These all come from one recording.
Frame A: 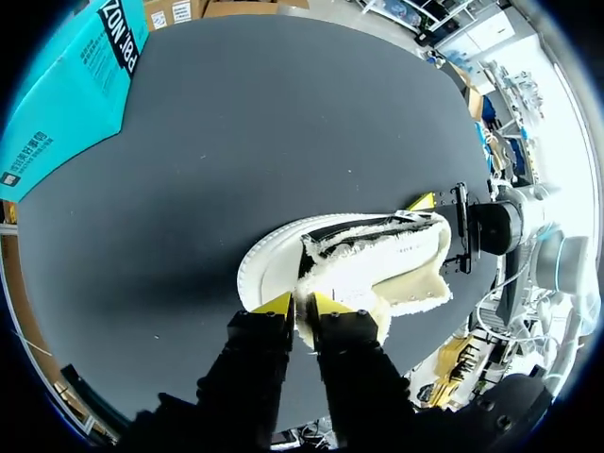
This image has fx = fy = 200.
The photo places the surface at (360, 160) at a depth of 23.3 cm.
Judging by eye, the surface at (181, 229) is 16.6 cm from the camera.
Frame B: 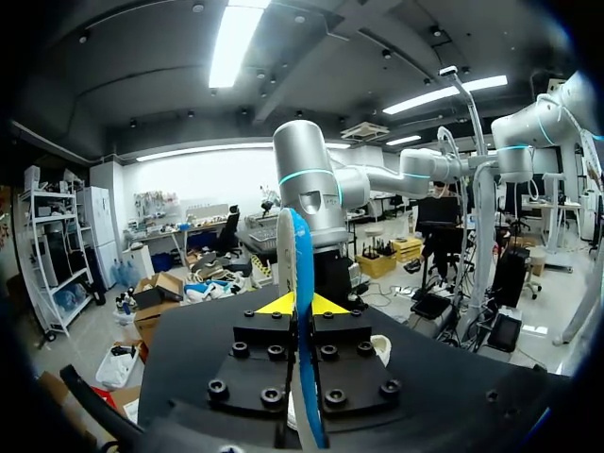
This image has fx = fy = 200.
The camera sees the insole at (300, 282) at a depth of 10.1 cm.
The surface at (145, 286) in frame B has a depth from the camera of 106.3 cm.
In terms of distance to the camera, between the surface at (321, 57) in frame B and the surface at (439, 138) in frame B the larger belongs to the surface at (321, 57) in frame B.
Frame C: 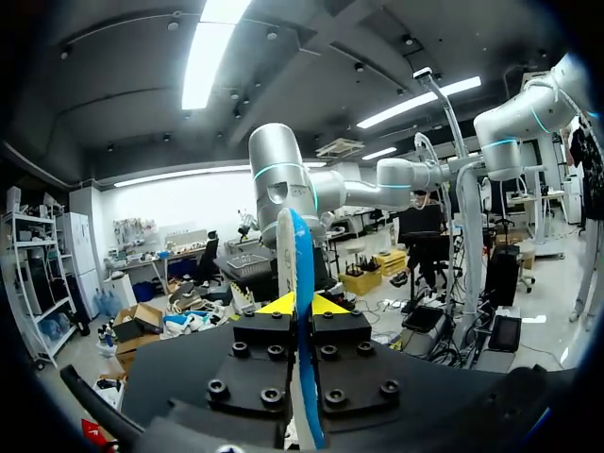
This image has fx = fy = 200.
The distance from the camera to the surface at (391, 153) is 562.8 cm.
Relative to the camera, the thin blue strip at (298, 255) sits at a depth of 10.4 cm.
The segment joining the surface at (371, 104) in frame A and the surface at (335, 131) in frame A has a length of 9.3 cm.
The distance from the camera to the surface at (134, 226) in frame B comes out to 340.7 cm.
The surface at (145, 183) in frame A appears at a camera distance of 15.5 cm.
